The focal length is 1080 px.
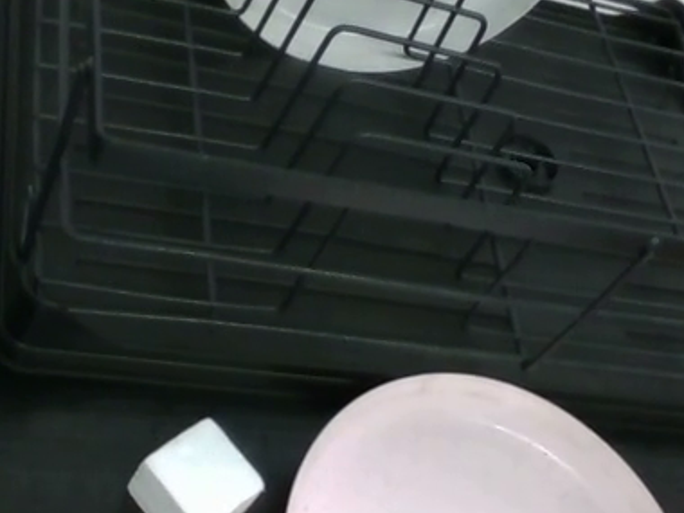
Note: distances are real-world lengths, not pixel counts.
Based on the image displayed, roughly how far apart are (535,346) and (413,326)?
6.8cm

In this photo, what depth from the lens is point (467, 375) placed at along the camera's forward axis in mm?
497

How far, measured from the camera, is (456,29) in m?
0.612

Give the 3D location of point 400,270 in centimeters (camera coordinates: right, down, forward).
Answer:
(2.9, 0.7, 54.2)

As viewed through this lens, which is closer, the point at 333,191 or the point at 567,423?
the point at 333,191

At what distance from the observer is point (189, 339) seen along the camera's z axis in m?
0.458

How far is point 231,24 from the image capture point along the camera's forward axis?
0.606m

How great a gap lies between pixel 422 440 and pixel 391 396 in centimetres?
2.5

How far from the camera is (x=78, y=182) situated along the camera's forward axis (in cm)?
49.7

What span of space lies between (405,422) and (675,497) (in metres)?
0.150

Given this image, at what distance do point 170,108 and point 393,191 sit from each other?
201mm

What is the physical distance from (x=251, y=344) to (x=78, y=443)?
8.6 cm

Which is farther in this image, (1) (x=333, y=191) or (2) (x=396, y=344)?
(2) (x=396, y=344)

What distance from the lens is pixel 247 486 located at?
0.408 metres

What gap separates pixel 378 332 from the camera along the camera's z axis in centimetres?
50.9

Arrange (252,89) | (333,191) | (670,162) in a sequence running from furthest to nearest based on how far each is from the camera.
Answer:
1. (670,162)
2. (252,89)
3. (333,191)

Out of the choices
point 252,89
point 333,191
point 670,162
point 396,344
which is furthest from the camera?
point 670,162

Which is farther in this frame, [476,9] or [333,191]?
[476,9]

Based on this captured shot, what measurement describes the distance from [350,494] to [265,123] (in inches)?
8.37

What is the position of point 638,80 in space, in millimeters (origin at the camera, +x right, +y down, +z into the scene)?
(199, -118, 742)

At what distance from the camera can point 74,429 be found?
427mm

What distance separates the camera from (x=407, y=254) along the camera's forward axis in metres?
0.551

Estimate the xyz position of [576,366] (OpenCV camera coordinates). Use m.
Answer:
(0.116, 0.054, 0.534)
